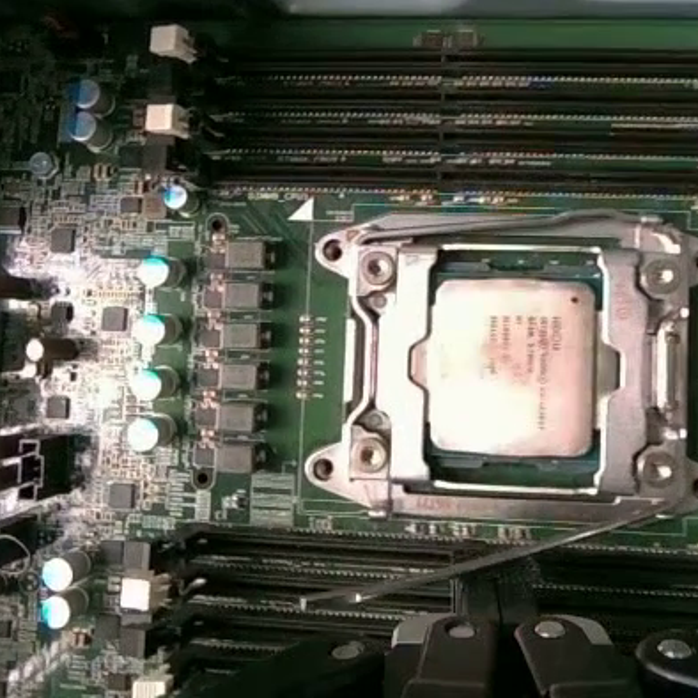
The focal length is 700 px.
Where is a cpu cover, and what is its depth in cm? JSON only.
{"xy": [663, 362], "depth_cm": 16.7}
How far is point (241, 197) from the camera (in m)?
0.186
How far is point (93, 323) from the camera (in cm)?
18.6
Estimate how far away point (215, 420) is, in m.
0.180
